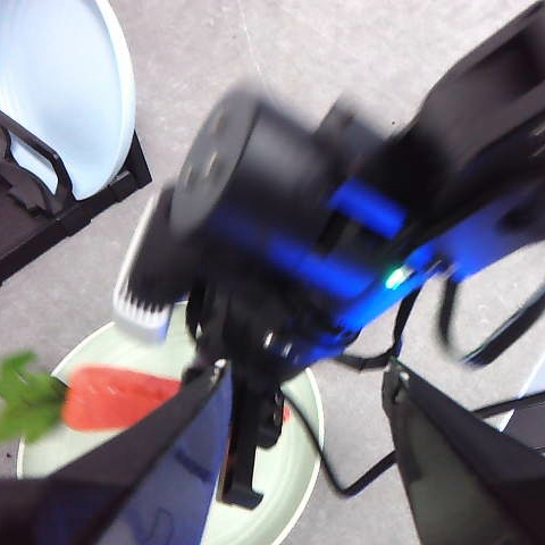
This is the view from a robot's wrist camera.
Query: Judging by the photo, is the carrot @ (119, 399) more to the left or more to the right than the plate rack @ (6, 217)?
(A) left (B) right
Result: (B)
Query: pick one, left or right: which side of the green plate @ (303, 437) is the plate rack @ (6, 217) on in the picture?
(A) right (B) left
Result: (B)
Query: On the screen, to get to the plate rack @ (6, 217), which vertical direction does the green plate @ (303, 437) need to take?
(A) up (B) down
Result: (A)
